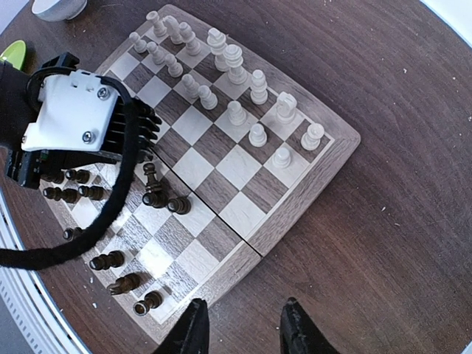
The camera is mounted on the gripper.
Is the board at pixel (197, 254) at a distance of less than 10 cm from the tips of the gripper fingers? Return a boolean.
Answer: False
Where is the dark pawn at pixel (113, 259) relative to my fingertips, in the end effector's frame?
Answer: Left: 12.0 cm, then down: 6.9 cm, then forward: 9.4 cm
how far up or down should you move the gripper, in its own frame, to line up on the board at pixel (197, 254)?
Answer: Down: 6.3 cm
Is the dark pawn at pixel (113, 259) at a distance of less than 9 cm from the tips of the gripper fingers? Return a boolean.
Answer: False
